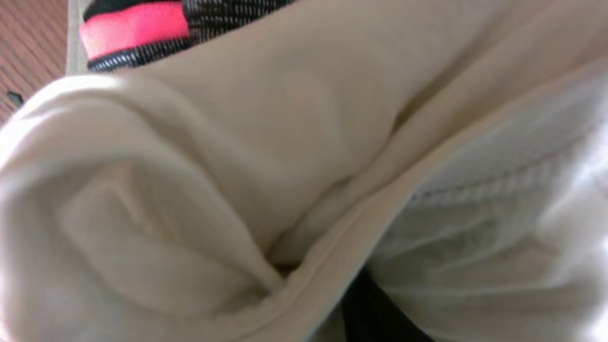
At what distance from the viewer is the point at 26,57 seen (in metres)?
0.131

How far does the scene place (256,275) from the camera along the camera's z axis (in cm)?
8.9

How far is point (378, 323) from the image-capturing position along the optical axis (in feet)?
0.202

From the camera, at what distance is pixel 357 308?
0.074 m
